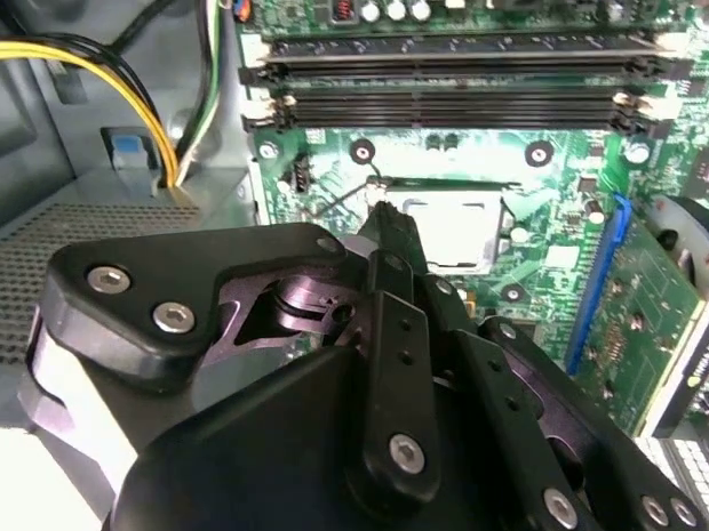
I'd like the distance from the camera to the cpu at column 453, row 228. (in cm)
21.1 cm

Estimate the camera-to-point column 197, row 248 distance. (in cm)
8.9 cm

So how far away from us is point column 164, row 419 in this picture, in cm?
6.6 cm

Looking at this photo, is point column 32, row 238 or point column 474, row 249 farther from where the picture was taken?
point column 474, row 249

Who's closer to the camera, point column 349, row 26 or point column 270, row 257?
point column 270, row 257

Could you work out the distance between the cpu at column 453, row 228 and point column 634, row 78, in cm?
9.0 cm

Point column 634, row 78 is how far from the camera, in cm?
16.6 cm

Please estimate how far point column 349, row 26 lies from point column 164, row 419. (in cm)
15.5 cm

